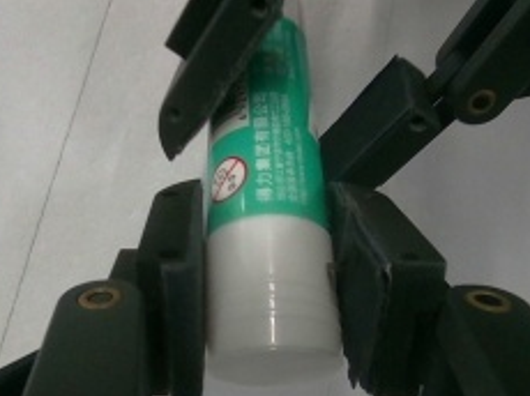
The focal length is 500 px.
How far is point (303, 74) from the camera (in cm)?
10.1
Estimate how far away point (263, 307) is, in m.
0.078
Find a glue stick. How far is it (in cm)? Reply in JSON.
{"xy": [270, 316], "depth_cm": 7.7}
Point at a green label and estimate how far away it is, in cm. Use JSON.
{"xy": [263, 155], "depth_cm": 9.0}
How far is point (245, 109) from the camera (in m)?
0.094
